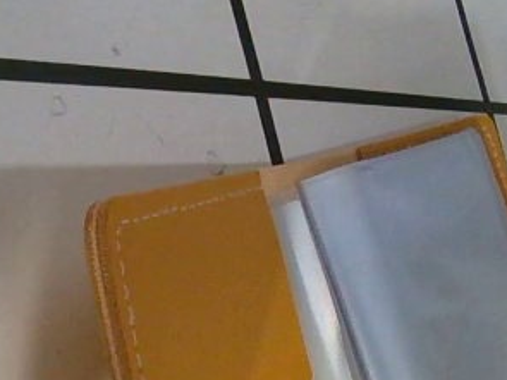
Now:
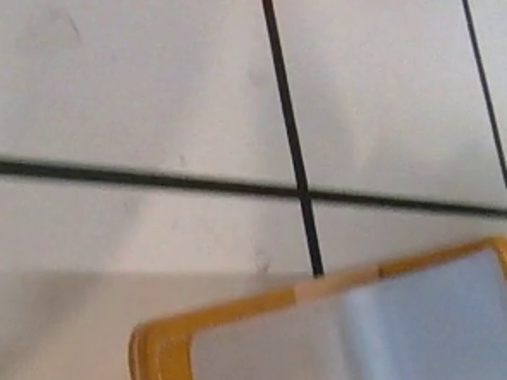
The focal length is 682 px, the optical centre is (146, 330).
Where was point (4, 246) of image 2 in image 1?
out of view
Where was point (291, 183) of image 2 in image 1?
[244, 75]
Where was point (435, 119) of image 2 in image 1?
[398, 4]
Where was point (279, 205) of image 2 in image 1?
[231, 98]
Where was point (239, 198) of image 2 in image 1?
[186, 93]
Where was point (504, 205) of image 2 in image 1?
[477, 97]
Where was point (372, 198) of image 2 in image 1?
[335, 91]
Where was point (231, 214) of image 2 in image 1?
[178, 111]
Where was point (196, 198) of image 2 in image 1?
[136, 94]
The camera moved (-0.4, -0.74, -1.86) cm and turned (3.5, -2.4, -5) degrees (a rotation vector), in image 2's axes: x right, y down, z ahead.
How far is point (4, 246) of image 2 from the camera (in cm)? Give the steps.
Same point in image 1: out of view, so can't triangulate
Depth ≈ 12.2 cm
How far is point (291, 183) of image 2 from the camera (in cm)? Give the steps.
Same point in image 1: (244, 75)
Lens distortion: small
With the camera's turn undone = (244, 75) rotated by (-3.5, 2.4, 5) degrees = (291, 130)
Disparity in y = 130 - 183 = -53 px
Pixels from centre = 130 - 330 = -200 px
Depth = (focal length · move down - pixels from centre · move ahead) / disparity = (682 · (-0.74) - (-200) · (-1.86)) / (-53) = (-504.68 - 372) / (-53) = -876.68 / (-53) = 16.5 cm
